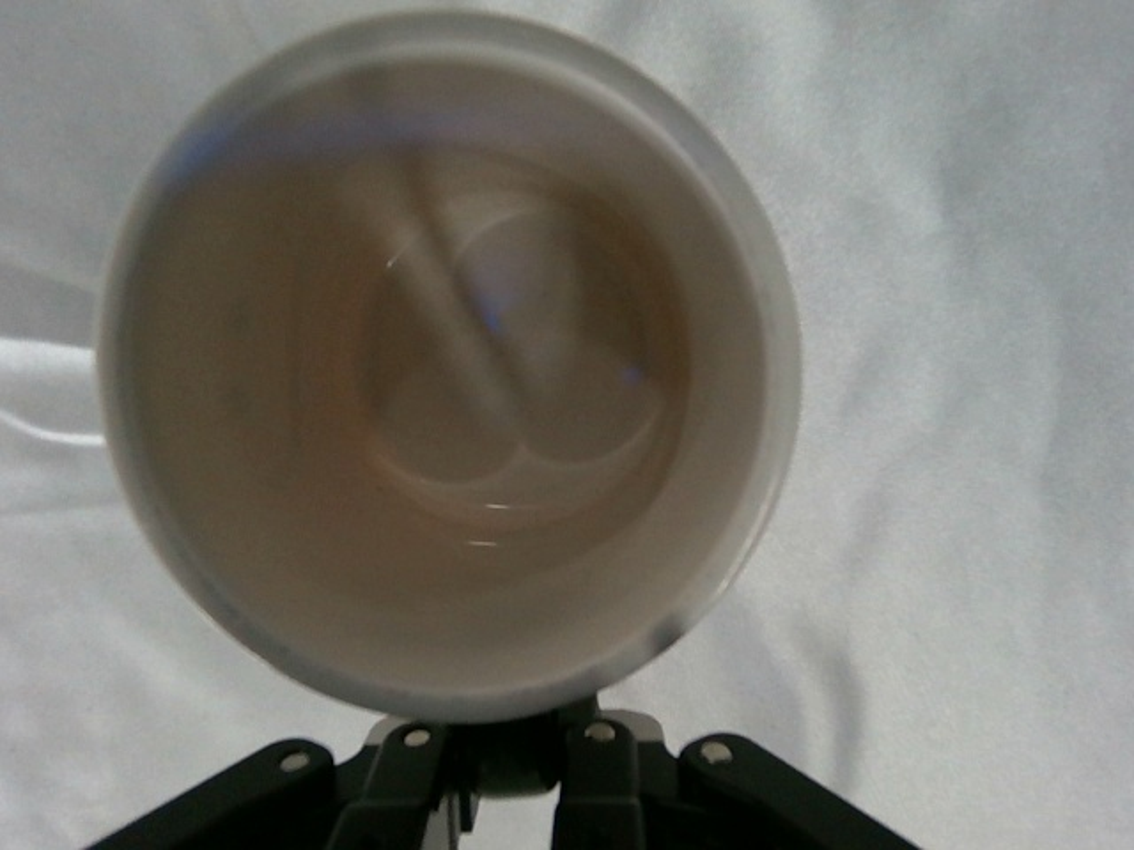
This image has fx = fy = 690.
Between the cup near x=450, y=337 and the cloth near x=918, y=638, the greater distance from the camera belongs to the cloth.
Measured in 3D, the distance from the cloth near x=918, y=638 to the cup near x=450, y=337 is 6 in.
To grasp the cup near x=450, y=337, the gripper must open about 4 in.
